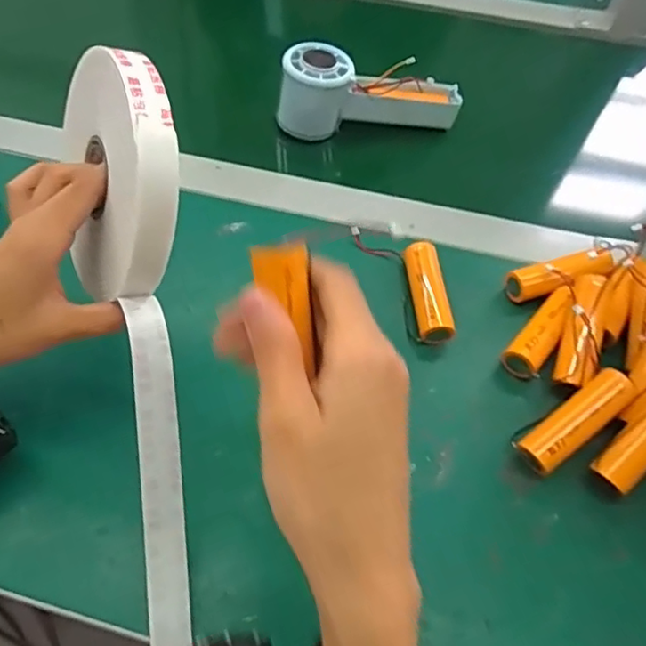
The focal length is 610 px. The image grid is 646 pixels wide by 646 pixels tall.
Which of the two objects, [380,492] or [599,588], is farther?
[599,588]

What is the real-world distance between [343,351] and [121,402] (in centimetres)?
21.0

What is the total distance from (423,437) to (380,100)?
0.952ft

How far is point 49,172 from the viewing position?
0.305 metres

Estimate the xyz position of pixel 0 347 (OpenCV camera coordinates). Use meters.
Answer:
(-0.160, 0.012, 0.285)

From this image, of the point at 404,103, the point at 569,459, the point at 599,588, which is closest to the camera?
the point at 599,588

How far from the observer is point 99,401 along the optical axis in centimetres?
36.7

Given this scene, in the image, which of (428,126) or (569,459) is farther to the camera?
(428,126)

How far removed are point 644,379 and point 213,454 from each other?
0.251m

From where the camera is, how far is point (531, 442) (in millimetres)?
357

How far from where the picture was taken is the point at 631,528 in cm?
35.3

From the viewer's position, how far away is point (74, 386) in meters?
0.370

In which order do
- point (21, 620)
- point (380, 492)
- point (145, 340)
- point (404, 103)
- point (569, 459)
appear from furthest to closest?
1. point (404, 103)
2. point (21, 620)
3. point (569, 459)
4. point (145, 340)
5. point (380, 492)

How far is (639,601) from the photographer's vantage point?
33.3 centimetres

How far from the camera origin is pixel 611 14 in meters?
0.663

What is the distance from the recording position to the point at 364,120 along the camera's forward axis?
0.519m

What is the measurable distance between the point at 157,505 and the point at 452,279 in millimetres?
256

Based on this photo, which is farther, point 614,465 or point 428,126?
point 428,126

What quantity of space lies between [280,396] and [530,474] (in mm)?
210

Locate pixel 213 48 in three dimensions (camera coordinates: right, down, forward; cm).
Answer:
(-19.1, -46.8, 100.6)

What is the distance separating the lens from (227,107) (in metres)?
1.101

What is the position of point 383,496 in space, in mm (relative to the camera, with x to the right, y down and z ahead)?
(19, 56, 201)

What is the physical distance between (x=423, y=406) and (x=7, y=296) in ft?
0.799
